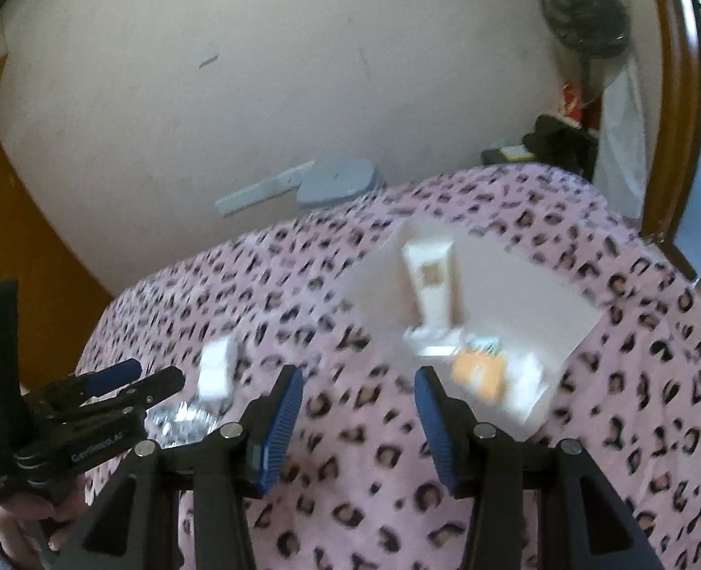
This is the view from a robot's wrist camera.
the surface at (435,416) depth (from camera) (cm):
8.7
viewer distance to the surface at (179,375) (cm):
18.3
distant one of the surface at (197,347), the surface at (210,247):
surface at (210,247)
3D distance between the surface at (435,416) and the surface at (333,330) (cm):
35.2
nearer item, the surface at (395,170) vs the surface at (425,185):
surface at (425,185)
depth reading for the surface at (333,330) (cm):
43.4
